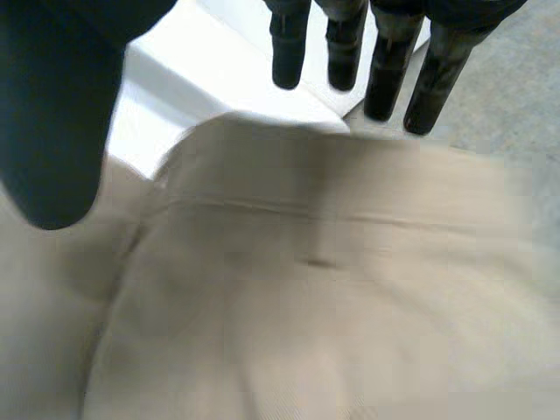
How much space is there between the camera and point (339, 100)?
87.1 centimetres

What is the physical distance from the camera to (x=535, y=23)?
641 millimetres

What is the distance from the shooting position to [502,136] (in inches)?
24.49

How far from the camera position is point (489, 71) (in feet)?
2.216

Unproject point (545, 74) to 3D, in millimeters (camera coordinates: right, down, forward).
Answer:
(474, -234, 602)

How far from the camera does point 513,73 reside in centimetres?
64.1

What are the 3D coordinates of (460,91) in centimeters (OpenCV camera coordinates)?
(38.0, -23.9, 70.7)

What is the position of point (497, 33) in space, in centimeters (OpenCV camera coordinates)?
(44.4, -35.0, 68.8)

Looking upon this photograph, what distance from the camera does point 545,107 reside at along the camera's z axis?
58.6cm

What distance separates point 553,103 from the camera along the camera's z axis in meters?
0.580

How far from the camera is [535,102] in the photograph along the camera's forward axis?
1.966 feet

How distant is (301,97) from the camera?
75.6 centimetres

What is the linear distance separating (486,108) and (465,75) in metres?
0.097
